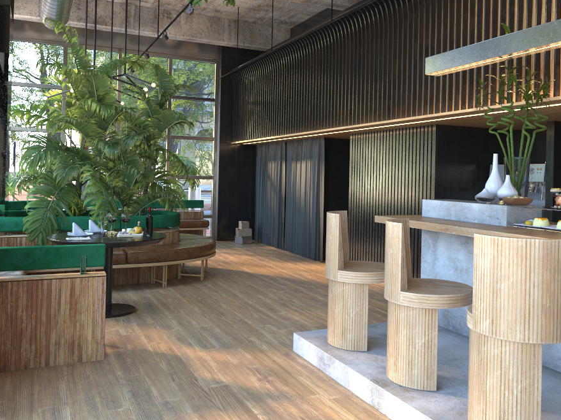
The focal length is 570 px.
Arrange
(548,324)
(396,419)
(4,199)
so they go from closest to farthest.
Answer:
(548,324) → (396,419) → (4,199)

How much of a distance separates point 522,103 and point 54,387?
4.07 m

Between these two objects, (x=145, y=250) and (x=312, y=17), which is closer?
(x=145, y=250)

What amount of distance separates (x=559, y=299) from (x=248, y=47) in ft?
32.1

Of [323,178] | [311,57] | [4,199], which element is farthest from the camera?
[323,178]

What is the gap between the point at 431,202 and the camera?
4829 millimetres

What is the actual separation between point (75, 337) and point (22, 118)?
4.46 meters

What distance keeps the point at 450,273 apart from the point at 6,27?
5.61 metres

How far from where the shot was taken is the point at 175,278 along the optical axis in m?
7.62

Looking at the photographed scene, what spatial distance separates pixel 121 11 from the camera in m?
10.3

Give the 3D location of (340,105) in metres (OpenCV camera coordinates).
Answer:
(0.82, -1.43, 7.62)

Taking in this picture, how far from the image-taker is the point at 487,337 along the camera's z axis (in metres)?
2.71

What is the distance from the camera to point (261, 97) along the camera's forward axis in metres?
10.4

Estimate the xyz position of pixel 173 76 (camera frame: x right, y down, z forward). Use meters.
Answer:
(-2.17, -2.73, 11.59)

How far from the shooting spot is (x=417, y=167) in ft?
22.4

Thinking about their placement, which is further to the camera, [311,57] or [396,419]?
[311,57]

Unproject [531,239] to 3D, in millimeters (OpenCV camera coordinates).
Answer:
(1152, 137, 2538)

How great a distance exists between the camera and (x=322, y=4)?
8321 millimetres

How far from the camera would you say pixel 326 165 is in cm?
934

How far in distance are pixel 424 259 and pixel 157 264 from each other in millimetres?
3343

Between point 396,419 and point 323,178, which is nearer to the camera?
point 396,419

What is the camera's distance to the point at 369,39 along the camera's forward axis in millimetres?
6926

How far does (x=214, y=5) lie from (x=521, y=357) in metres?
9.06
